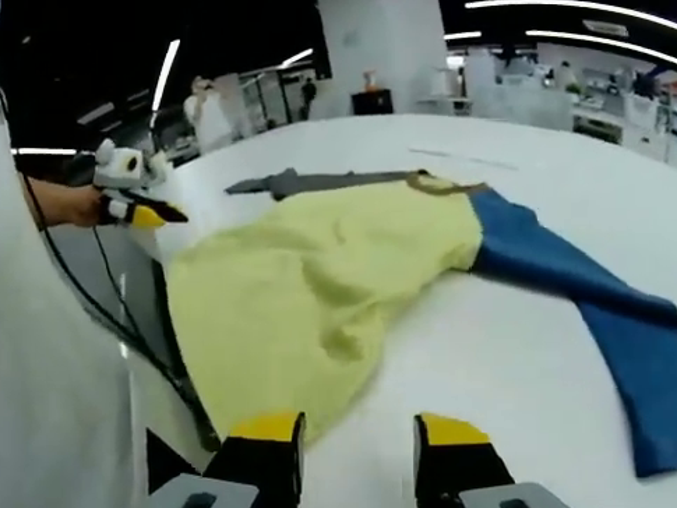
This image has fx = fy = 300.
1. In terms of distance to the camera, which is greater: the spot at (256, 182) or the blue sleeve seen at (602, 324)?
The spot at (256, 182)
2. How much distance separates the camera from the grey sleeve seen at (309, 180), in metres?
0.560 m
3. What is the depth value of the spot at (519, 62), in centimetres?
319.0 cm
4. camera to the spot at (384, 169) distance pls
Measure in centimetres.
55.0 cm
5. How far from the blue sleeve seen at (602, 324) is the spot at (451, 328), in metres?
0.126 m
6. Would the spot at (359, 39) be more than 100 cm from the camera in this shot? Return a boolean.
True
